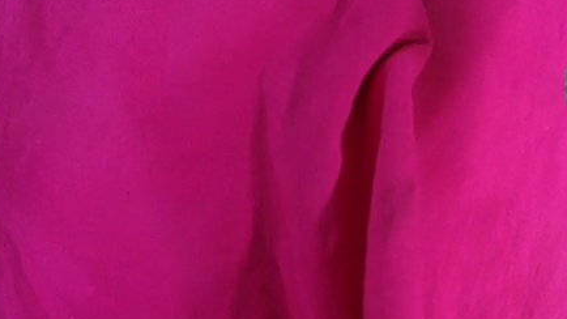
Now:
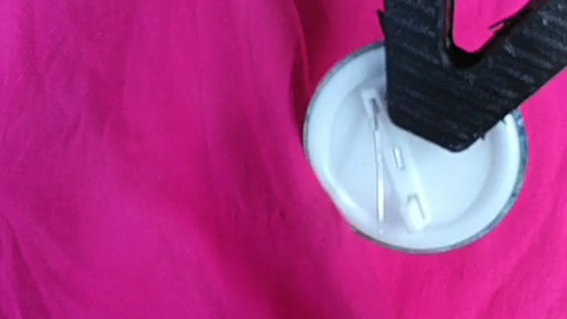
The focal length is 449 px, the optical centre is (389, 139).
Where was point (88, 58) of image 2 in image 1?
[119, 40]
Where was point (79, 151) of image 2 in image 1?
[106, 157]
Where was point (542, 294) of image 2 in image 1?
out of view
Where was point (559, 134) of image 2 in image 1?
out of view
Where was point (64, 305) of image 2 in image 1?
out of view
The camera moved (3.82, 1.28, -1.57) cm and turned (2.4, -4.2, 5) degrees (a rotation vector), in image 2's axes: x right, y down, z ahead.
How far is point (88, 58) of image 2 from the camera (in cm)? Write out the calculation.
Match in image 1: (119, 40)
Lens distortion: too large to triangulate
Depth ~ 14.4 cm
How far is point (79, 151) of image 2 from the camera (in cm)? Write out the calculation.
Match in image 1: (106, 157)
Lens distortion: too large to triangulate
Depth ~ 13.4 cm
